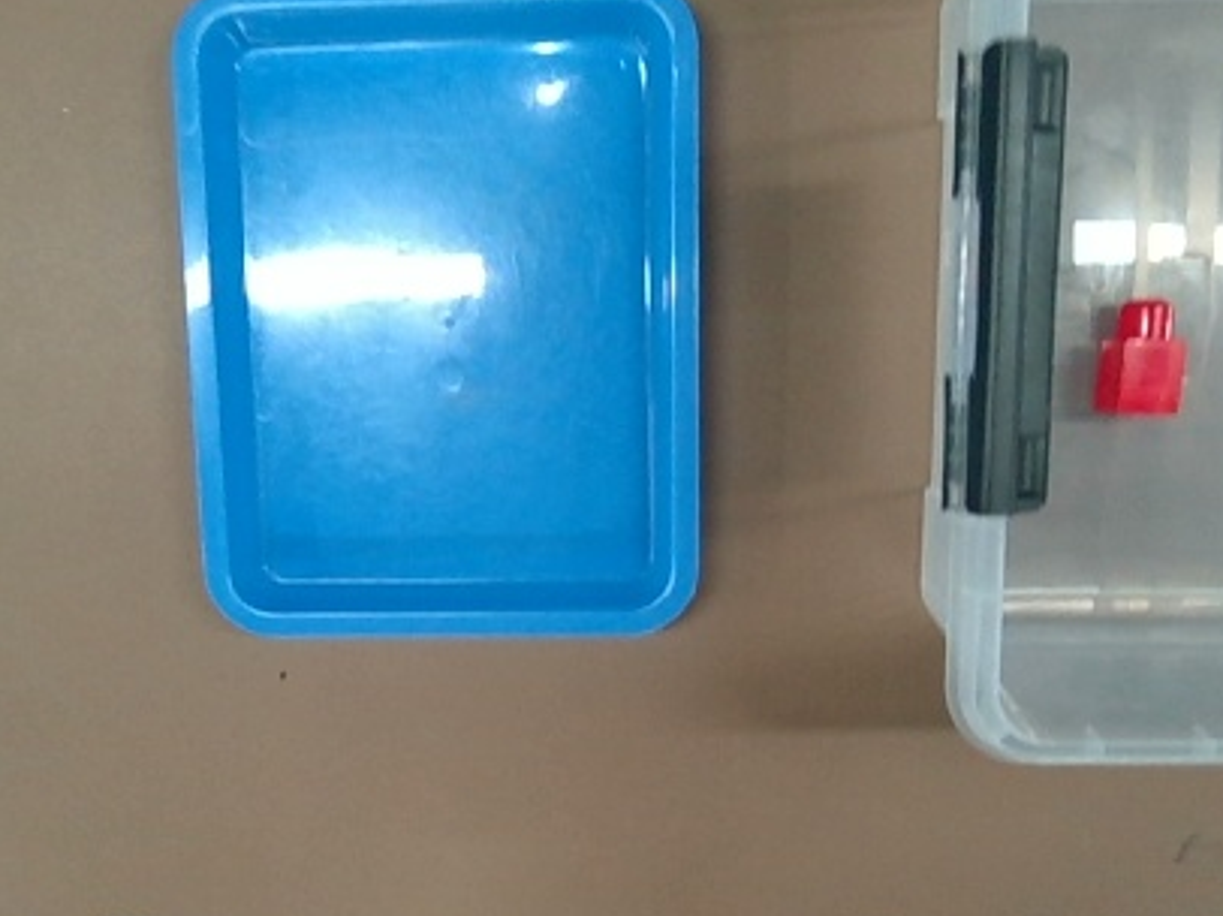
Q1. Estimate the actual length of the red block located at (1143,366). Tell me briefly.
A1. Roughly 2.2 in at its longest.

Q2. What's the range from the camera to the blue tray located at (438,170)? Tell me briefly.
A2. I'd estimate 24.0 in.

